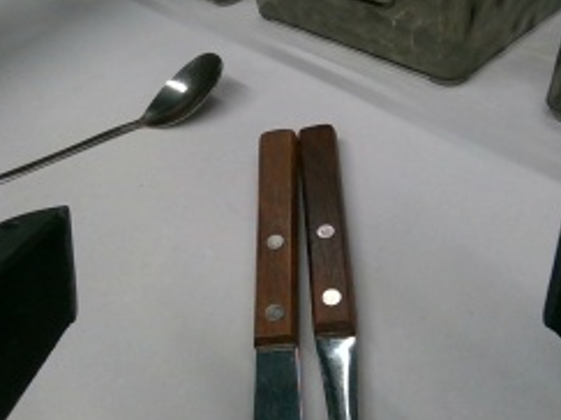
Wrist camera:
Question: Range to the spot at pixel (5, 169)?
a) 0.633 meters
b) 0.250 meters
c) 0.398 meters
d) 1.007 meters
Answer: b)

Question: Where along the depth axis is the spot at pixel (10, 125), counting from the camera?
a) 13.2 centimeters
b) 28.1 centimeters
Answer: b)

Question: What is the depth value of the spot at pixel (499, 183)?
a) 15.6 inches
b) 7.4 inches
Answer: b)

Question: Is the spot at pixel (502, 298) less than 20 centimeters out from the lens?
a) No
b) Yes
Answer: b)

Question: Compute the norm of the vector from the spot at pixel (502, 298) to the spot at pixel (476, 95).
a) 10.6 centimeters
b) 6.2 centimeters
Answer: a)

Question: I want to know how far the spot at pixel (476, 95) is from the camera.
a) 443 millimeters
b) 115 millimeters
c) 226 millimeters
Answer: c)

